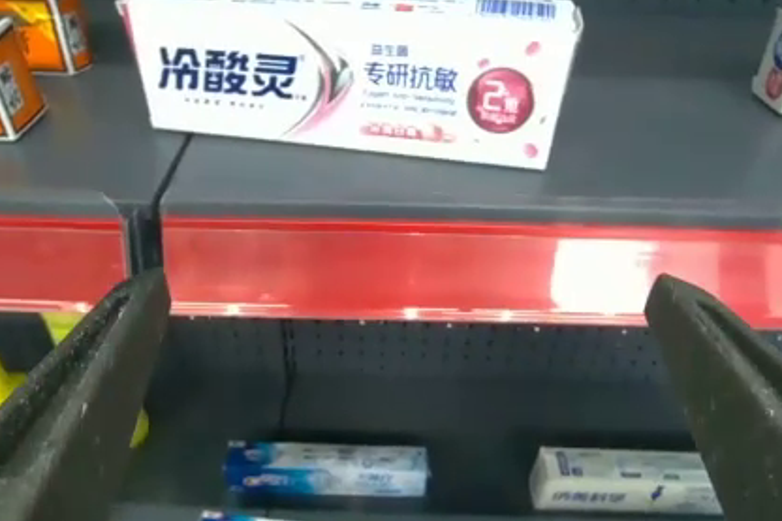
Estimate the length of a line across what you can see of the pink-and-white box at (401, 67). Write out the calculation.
Physical size ~ 18.6 cm
Edge pixels: (130, 38), (564, 85)
Apparent size = sqrt((564 - 130)**2 + (85 - 38)**2) = 437 px
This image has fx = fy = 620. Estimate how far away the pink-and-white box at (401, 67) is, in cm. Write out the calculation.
Distance from the camera = focal length * physical size / apparent size = 620 * 18.6 / 437 = 26.4 cm
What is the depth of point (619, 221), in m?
0.247
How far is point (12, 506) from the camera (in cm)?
7.3
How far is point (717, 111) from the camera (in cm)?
32.6
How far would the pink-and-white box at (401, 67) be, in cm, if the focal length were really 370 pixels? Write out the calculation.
Distance from the camera = focal length * physical size / apparent size = 370 * 18.6 / 437 = 15.7 cm
